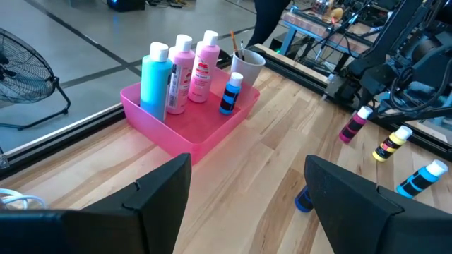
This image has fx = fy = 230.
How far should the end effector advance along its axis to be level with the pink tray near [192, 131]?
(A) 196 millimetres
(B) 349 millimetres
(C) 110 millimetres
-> B
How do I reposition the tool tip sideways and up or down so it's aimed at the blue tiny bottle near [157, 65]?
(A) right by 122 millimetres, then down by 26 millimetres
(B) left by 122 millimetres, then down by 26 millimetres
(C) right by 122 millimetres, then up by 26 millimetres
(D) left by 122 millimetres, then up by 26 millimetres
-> D
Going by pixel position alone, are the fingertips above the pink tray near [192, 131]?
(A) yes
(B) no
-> B
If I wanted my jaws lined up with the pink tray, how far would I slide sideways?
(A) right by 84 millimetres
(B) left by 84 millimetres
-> B
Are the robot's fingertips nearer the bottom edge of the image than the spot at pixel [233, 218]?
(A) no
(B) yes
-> A
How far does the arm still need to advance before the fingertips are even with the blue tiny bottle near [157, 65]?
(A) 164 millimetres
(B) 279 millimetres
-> B
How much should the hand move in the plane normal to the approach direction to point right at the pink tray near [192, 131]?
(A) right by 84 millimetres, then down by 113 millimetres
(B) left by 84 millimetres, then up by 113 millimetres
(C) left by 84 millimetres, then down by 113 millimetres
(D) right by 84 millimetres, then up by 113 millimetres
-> C
